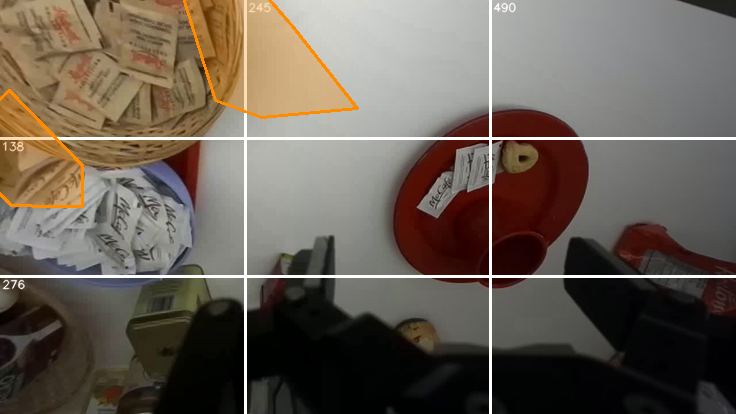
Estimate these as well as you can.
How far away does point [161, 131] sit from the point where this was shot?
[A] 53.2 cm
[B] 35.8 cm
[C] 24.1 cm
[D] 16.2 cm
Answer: [B]
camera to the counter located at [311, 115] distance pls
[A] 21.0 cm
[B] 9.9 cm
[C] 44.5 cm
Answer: [C]
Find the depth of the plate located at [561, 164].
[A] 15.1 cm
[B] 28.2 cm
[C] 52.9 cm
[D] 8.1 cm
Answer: [C]
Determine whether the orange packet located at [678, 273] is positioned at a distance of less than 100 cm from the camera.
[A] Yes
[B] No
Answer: [A]
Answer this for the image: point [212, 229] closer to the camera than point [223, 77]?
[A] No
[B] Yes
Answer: [A]
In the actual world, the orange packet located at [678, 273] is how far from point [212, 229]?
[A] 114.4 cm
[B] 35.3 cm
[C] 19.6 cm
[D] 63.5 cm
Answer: [D]
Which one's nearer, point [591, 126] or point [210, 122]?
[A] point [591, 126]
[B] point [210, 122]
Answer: [B]
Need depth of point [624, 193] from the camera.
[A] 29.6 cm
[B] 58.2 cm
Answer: [B]
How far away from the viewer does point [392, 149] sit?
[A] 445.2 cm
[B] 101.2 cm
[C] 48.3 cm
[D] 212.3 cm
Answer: [C]
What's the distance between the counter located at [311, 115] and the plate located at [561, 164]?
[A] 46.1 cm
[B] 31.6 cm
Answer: [B]
